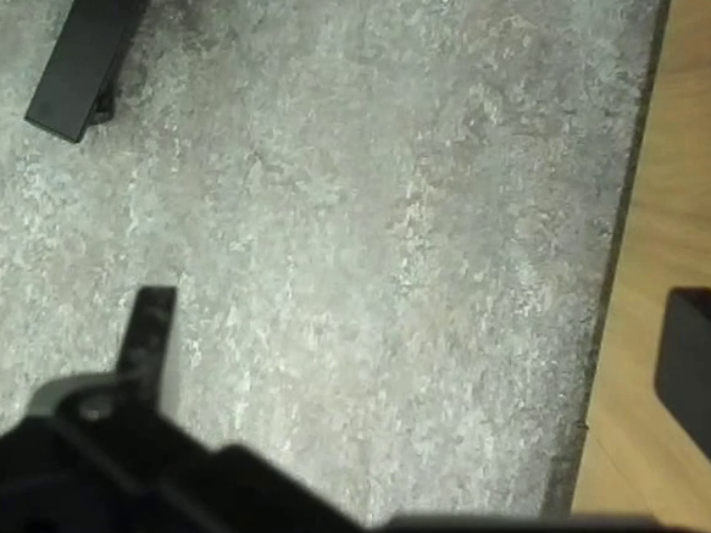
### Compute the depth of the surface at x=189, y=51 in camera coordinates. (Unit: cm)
Around 103.0 centimetres

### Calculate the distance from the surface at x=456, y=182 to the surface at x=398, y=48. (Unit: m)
Around 0.168 metres

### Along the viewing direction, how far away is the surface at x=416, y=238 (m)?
Around 1.060 metres

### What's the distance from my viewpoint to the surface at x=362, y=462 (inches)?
Around 43.5 inches

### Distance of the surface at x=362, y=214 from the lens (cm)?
Around 105.7 centimetres

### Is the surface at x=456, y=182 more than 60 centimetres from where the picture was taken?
Yes

